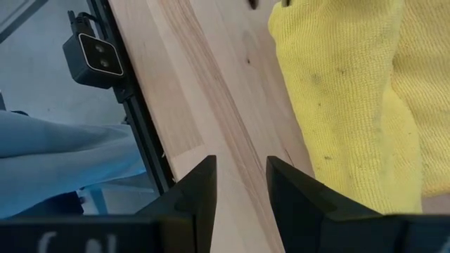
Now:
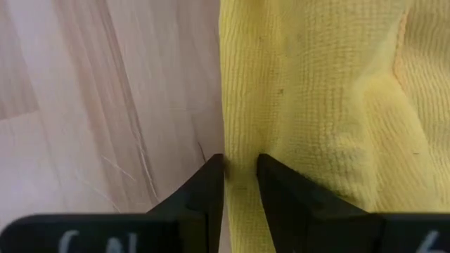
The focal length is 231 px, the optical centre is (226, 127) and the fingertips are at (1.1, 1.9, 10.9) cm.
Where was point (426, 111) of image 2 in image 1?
[414, 106]
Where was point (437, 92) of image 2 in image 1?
[419, 93]
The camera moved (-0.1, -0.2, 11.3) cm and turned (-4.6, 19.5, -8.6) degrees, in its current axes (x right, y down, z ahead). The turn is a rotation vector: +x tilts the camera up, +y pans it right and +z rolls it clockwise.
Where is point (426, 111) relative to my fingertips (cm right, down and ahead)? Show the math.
In image 1: (414, 106)
Lens distortion: small
Corrected for the turn = (414, 106) rotated by (4.6, -19.5, 8.6) degrees = (311, 111)
Parallax in x = 311 - 426 = -115 px
Pixels from centre = 311 - 226 = 85 px
Depth = (focal length * move right - pixels from centre * move ahead) / parallax = (231 * (-0.1) - 85 * 11.3) / (-115) = (-23.1 - 960.5) / (-115) = -983.6 / (-115) = 8.6 cm
Right of the camera = (x - centre x) * depth / focal length = (426 - 226) * 8.6 / 231 = 7.4 cm
Down from the camera = (y - centre y) * depth / focal length = (111 - 127) * 8.6 / 231 = -0.6 cm
Offset = (right, down, depth) - fingertips = (7.4, -0.6, 8.6) - (1.1, 1.9, 10.9) = (6.3, -2.5, -2.3) cm
Between the fingers? no
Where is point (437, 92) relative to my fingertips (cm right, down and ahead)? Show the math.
In image 1: (419, 93)
Lens distortion: small
Corrected for the turn = (419, 93) rotated by (4.6, -19.5, 8.6) degrees = (316, 101)
Parallax in x = 316 - 437 = -121 px
Pixels from centre = 316 - 226 = 90 px
Depth = (focal length * move right - pixels from centre * move ahead) / parallax = (231 * (-0.1) - 90 * 11.3) / (-121) = (-23.1 - 1017) / (-121) = -1040.1 / (-121) = 8.6 cm
Right of the camera = (x - centre x) * depth / focal length = (437 - 226) * 8.6 / 231 = 7.9 cm
Down from the camera = (y - centre y) * depth / focal length = (92 - 127) * 8.6 / 231 = -1.3 cm
Offset = (right, down, depth) - fingertips = (7.9, -1.3, 8.6) - (1.1, 1.9, 10.9) = (6.8, -3.2, -2.3) cm
Between the fingers? no
